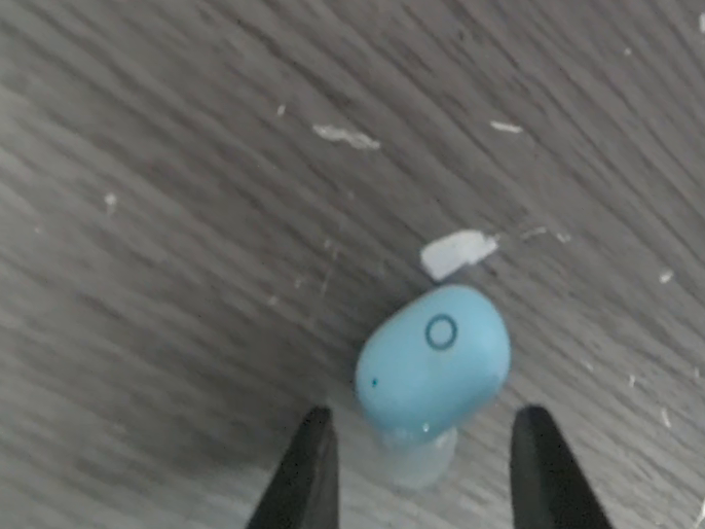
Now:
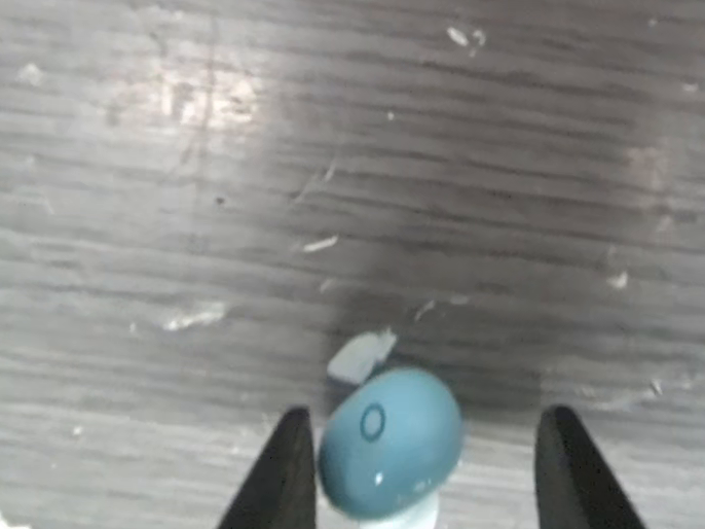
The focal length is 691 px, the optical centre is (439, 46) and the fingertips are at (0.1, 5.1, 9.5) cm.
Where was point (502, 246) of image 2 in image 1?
[619, 206]
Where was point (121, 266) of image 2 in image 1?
[323, 39]
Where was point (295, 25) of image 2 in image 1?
out of view
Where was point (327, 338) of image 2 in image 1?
[445, 219]
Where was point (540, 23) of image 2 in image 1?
out of view
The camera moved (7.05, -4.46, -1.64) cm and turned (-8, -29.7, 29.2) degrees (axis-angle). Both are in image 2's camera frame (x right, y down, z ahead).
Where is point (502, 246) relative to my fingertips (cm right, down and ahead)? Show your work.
Match in image 1: (619, 206)
Lens distortion: small
With the camera's turn undone = (619, 206) rotated by (8, 29.7, -29.2) degrees = (1147, -110)
Disparity in x = 1147 − 502 = 645 px
Pixels from centre = 1147 − 439 = 708 px
Depth = (focal length × move right − pixels from centre × move ahead) / disparity = (691 × 7.05 − 708 × (-1.64)) / 645 = (4871.55 − (-1161.12)) / 645 = 6032.67 / 645 = 9.4 cm
Right of the camera ≈ 0.8 cm
Down from the camera ≈ 2.5 cm
From the fingertips = (right, down, depth) − fingertips = (0.8, 2.5, 9.4) − (0.1, 5.1, 9.5) = (0.7, -2.6, -0.1) cm
Would the fingertips close on that exact spot? no
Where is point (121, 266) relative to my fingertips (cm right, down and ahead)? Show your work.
Match in image 1: (323, 39)
Lens distortion: small
With the camera's turn undone = (323, 39) rotated by (8, 29.7, -29.2) degrees = (663, -93)
Disparity in x = 663 − 121 = 542 px
Pixels from centre = 663 − 439 = 224 px
Depth = (focal length × move right − pixels from centre × move ahead) / disparity = (691 × 7.05 − 224 × (-1.64)) / 542 = (4871.55 − (-367.36)) / 542 = 5238.91 / 542 = 9.7 cm
Right of the camera ≈ -4.4 cm
Down from the camera ≈ 2.9 cm
From the fingertips = (right, down, depth) − fingertips = (-4.4, 2.9, 9.7) − (0.1, 5.1, 9.5) = (-4.5, -2.2, 0.2) cm
Would the fingertips close on that exact spot? no
